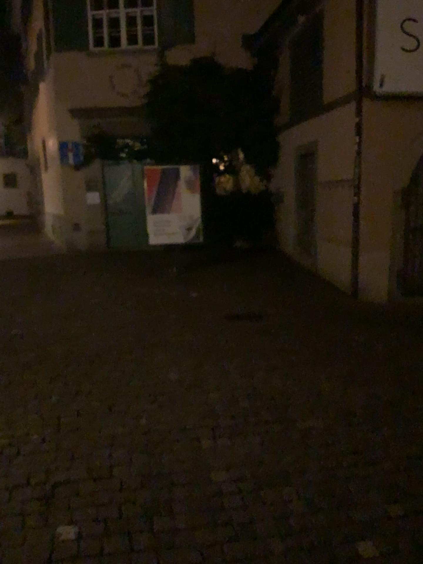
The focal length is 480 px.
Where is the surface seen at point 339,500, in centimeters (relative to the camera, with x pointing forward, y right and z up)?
(241, 65, -114)

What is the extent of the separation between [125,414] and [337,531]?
1574mm

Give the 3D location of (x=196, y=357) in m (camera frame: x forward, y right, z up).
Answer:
(4.42, -0.13, -0.75)

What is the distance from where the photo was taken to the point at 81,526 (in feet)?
7.05

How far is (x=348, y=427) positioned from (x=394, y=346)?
6.38 ft

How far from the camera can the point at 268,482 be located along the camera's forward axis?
8.32 ft

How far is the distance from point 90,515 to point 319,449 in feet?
4.54

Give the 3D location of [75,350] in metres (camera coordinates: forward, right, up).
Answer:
(4.50, -1.28, -0.70)

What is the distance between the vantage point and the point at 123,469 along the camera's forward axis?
8.52 ft

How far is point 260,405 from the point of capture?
3.44m

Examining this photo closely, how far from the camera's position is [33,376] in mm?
3867

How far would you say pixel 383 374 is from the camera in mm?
4070

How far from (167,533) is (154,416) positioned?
112 cm

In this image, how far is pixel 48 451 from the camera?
108 inches

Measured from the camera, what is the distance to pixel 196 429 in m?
3.07

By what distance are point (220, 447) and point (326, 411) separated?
91 centimetres

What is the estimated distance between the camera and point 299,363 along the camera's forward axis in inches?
170
